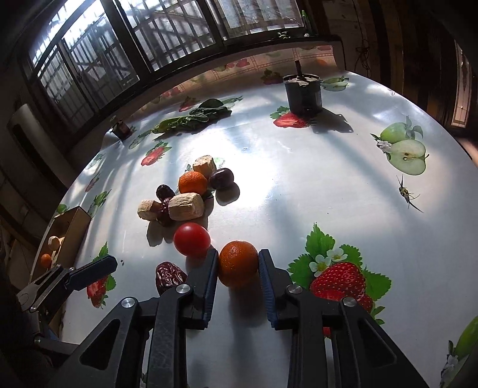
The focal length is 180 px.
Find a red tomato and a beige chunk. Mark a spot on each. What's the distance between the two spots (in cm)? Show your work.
Red tomato: pixel (191, 240), depth ≈ 14.3 cm
Beige chunk: pixel (186, 206), depth ≈ 17.1 cm
Offset in the image plane ≈ 2.9 cm
Depth offset = 17.1 − 14.3 = 2.8 cm
Total distance = √(offset in the image plane² + depth offset²) = √(2.9² + 2.8²) = 4.0 cm
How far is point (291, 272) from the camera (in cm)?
12.3
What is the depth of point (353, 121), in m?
0.210
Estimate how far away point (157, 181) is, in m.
0.261
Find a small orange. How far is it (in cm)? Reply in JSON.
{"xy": [238, 258], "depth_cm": 11.2}
